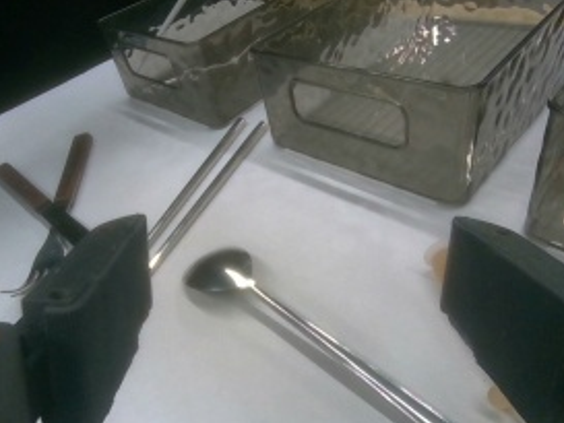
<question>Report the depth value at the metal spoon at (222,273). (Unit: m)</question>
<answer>About 0.242m</answer>
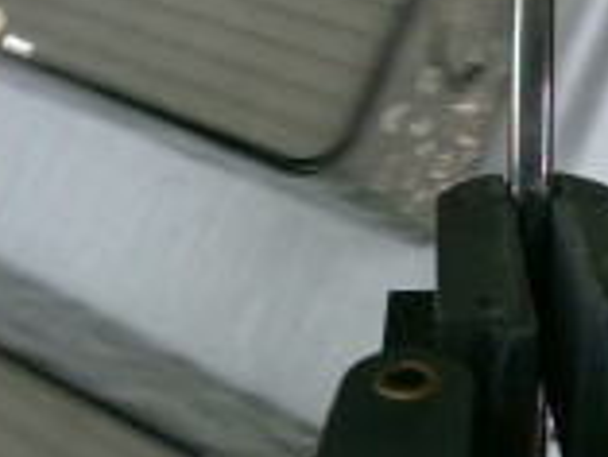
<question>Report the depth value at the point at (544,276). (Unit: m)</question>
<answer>About 0.099m</answer>
